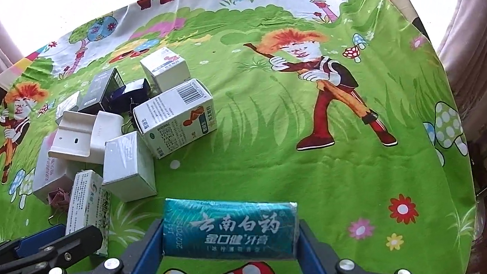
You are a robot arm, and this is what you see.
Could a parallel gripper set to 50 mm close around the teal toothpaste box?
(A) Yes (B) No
(A) Yes
